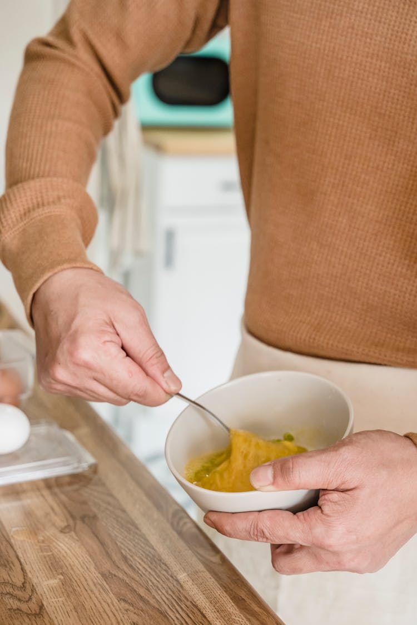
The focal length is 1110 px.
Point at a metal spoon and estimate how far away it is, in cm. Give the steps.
Pixel: (204, 409)
Endpoints: (177, 393), (229, 429)
Size in the image = √((229 − 177)² + (429 − 393)²) = 63 px
True size ≈ 5.3 cm
Depth = focal length × true size / size in the image = 1110 × 5.3 / 63 = 93.4 cm
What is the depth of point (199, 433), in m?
0.93
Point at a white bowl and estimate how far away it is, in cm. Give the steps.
Pixel: (268, 421)
Endpoints: (170, 469), (345, 395)
Size in the image = √((345 − 170)² + (469 − 395)²) = 190 px
True size ≈ 16.3 cm
Depth = focal length × true size / size in the image = 1110 × 16.3 / 190 = 95.2 cm
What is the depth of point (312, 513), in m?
0.81
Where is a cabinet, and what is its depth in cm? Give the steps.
Pixel: (190, 279)
Endpoints: (158, 456), (203, 154)
Size in the image = √((203 − 158)² + (456 − 154)²) = 305 px
True size ≈ 66.8 cm
Depth = focal length × true size / size in the image = 1110 × 66.8 / 305 = 243.1 cm
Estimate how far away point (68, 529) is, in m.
0.91
